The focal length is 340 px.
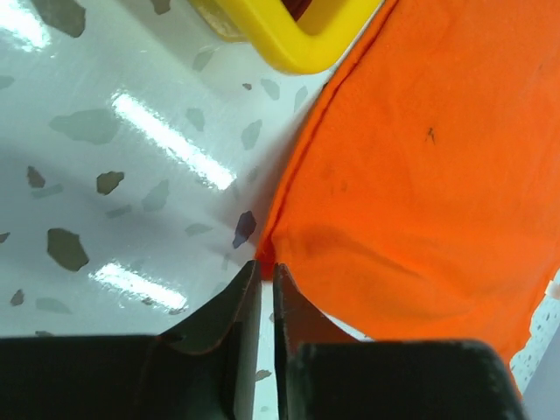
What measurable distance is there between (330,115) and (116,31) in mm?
117

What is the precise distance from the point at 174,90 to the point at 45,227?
0.254 ft

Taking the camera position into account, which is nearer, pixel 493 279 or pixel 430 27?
pixel 430 27

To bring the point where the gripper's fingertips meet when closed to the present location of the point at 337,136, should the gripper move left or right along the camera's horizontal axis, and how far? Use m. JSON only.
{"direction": "right", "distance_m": 0.040}

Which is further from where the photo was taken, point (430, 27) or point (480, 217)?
point (480, 217)

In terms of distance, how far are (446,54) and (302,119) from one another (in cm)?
13.9

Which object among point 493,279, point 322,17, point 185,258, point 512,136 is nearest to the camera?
point 322,17

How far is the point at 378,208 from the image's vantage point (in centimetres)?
24.5

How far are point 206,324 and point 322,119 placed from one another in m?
0.149

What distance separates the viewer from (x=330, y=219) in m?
0.221

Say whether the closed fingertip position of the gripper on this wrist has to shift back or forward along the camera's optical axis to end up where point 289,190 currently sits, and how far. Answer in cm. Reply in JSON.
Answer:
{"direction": "forward", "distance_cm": 5.0}

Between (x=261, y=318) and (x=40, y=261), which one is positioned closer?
(x=40, y=261)

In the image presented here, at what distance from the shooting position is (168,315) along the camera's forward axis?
0.178m

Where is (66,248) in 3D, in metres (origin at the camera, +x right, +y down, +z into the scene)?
(-0.092, 0.015, 0.141)

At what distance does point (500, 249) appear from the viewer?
39.9cm

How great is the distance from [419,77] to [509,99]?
140 mm

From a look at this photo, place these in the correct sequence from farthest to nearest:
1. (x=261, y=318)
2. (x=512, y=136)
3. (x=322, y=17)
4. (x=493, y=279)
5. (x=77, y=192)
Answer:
(x=493, y=279)
(x=512, y=136)
(x=261, y=318)
(x=77, y=192)
(x=322, y=17)

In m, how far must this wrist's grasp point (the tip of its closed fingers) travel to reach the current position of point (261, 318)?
0.080

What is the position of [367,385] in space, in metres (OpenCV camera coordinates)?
(0.007, 0.016, 0.031)

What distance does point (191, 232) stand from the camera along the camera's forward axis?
173 mm

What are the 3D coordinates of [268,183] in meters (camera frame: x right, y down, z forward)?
(-0.010, -0.017, 0.192)

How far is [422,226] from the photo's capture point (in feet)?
0.933

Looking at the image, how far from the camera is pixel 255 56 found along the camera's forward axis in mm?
167

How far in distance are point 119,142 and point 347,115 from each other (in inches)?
5.17

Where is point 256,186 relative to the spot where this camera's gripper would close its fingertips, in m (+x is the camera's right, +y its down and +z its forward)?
(-0.008, -0.039, 0.040)

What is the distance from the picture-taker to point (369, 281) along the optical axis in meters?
0.258

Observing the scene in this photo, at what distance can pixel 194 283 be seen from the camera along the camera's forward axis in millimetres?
182
